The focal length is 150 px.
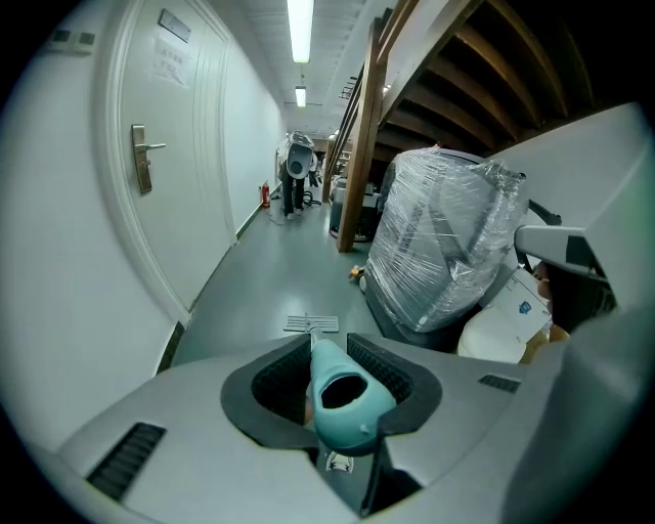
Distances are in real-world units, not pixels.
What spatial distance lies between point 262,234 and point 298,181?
1.111m

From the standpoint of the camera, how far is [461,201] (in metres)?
0.538

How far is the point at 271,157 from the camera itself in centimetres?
338.1

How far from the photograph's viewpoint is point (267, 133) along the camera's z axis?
2692mm

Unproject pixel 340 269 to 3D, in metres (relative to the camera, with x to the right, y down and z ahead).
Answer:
(0.152, 0.105, 1.722)

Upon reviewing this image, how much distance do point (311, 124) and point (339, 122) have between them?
36.50 inches

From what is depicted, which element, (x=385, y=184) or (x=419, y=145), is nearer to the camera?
(x=385, y=184)

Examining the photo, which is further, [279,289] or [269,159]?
[269,159]

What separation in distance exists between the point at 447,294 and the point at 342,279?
1026 millimetres

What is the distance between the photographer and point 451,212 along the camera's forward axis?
1.921ft

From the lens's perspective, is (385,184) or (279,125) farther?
(279,125)

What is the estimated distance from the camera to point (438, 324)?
79.5 centimetres

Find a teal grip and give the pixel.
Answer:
(341, 398)

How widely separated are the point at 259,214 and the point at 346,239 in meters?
1.956

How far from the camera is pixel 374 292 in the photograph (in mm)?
1222

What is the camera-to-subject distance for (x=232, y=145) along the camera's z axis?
1492 millimetres

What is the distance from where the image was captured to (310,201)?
3.600 m

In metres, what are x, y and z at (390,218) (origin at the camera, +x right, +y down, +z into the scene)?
(0.439, -0.289, 1.004)
